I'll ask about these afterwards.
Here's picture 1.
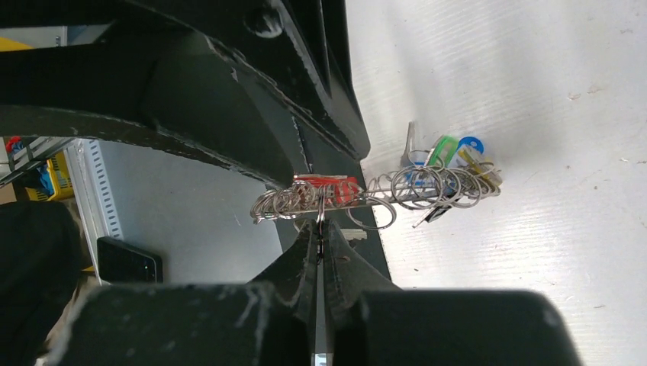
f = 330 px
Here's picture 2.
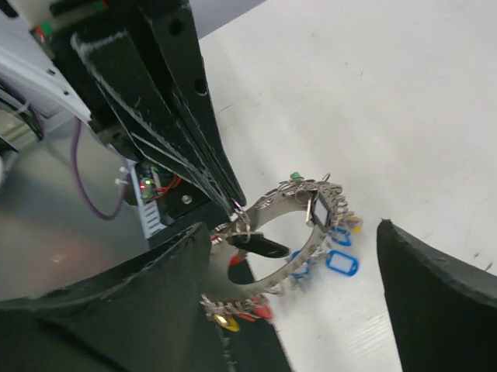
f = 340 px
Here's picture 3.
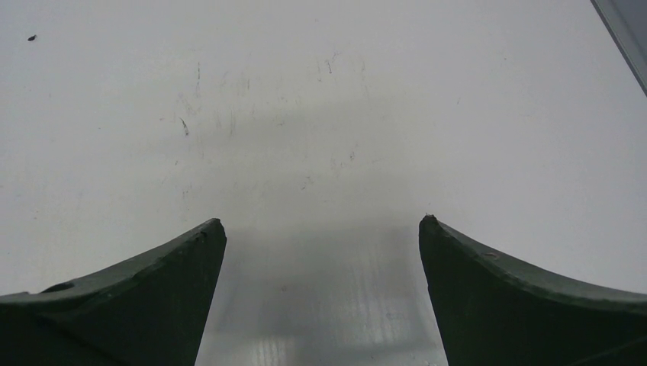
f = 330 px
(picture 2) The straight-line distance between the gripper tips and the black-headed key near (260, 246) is 9.0 cm.
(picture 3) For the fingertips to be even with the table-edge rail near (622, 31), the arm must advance 13.0 cm.
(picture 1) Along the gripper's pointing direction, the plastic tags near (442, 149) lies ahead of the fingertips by 13.0 cm.
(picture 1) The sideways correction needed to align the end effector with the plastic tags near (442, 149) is 10.7 cm right.
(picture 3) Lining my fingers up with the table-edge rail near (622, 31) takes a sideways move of 19.4 cm right.
